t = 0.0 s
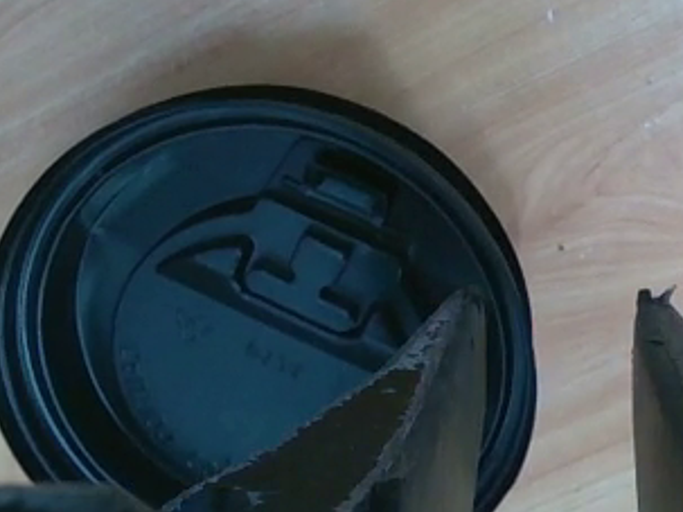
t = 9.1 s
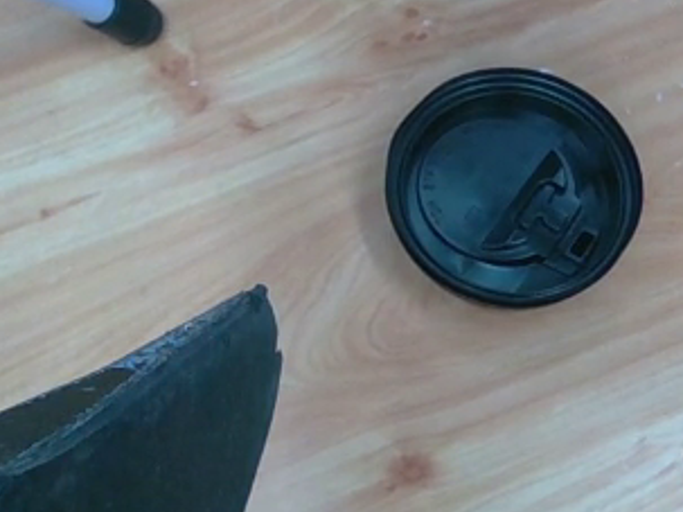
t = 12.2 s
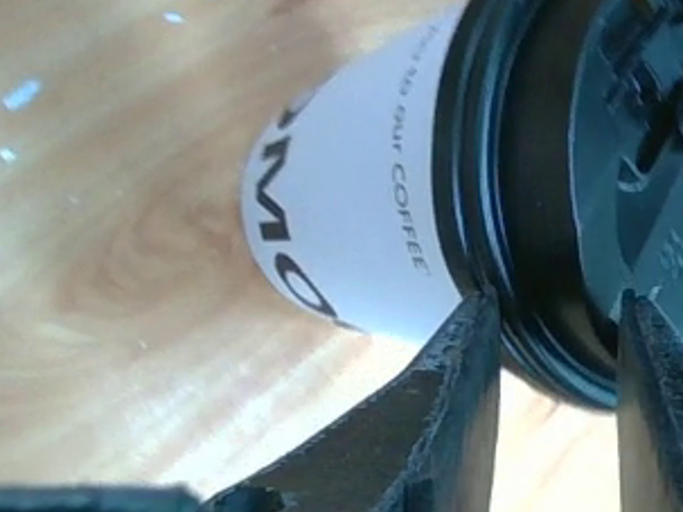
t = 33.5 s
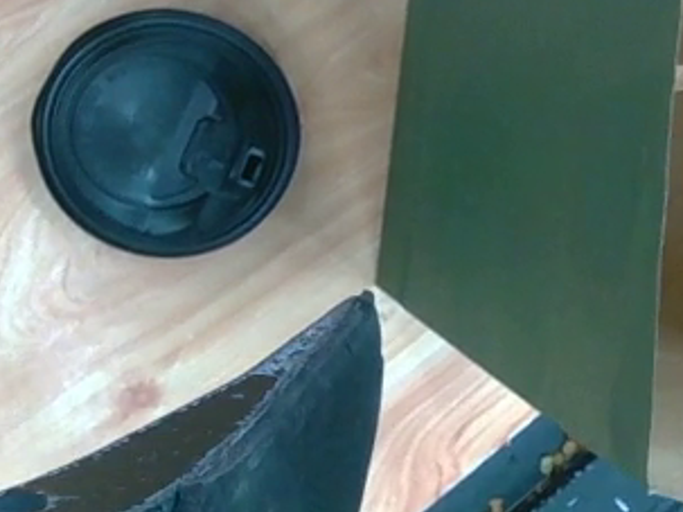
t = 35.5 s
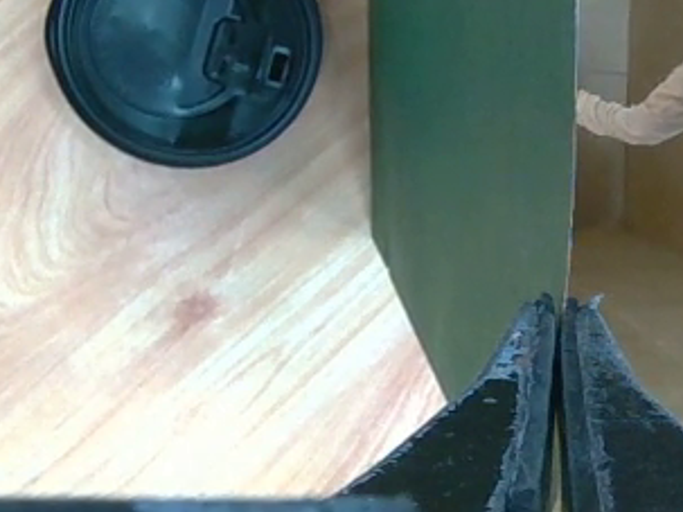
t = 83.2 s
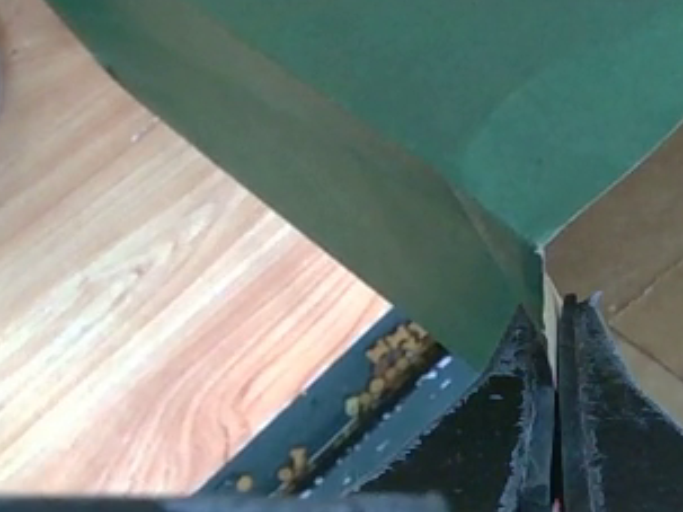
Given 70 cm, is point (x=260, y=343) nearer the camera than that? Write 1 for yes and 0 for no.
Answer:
1
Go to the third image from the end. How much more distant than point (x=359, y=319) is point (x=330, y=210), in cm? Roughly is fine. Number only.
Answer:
28
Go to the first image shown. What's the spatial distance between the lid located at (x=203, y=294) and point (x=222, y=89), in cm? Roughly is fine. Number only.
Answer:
4
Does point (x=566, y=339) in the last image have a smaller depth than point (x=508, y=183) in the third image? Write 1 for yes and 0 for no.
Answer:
1
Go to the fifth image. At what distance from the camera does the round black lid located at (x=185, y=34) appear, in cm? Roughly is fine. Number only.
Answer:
37
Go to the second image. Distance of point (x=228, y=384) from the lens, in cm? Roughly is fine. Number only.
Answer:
13
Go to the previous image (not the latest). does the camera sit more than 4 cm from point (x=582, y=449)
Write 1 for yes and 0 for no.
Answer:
1
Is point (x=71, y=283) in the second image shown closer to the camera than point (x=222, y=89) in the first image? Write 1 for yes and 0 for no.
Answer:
0
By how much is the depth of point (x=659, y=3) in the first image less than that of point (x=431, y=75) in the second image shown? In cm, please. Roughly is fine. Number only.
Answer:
21
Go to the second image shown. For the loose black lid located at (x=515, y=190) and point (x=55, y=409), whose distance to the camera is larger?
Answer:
loose black lid located at (x=515, y=190)
